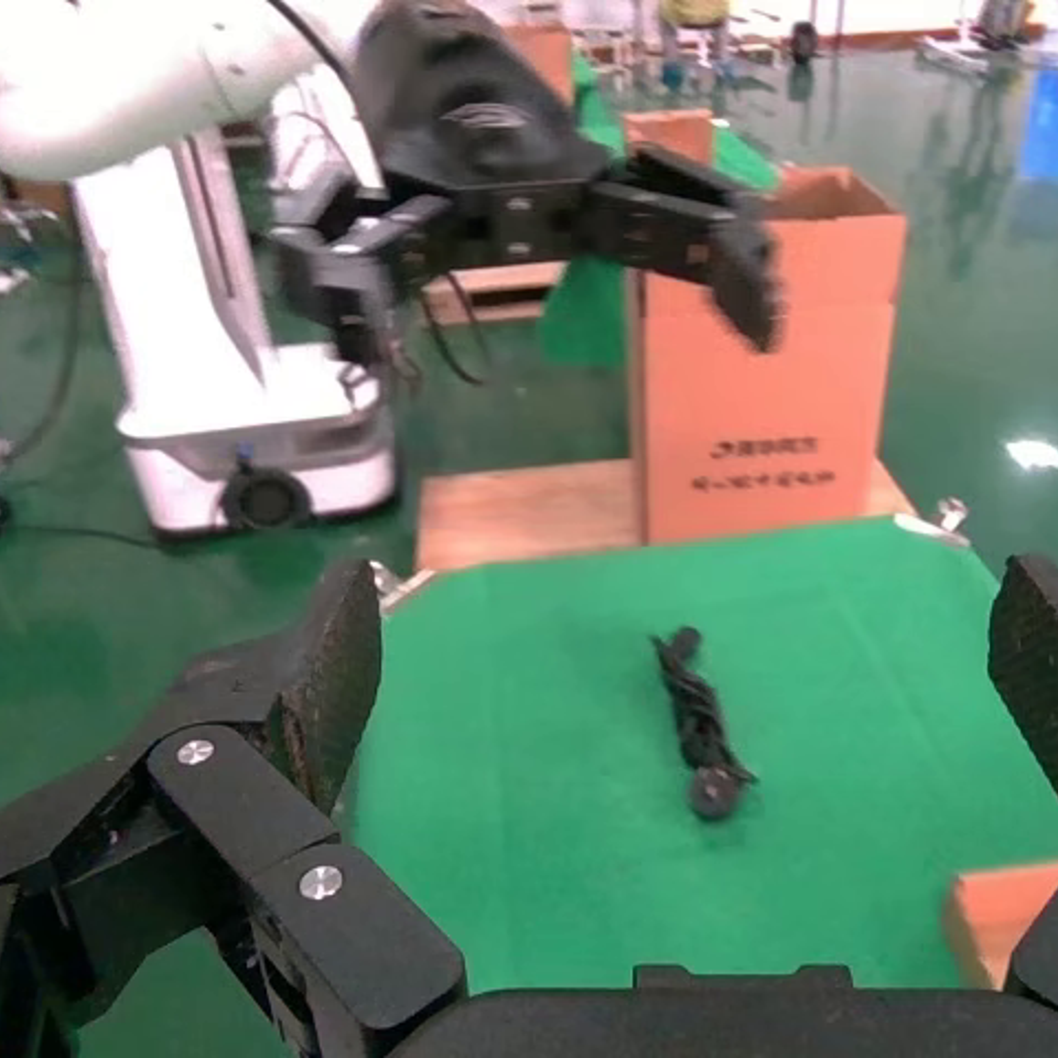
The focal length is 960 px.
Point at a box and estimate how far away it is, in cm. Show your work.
Pixel: (757, 424)
Edges: (633, 354), (887, 354)
Apparent size = 887 - 633 = 254 px
True size ≈ 23.1 cm
Distance from the camera = focal length × true size / apparent size = 960 × 23.1 / 254 = 87.3 cm
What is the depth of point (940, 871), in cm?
62.0
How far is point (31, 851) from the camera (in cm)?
8.7
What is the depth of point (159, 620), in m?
0.932
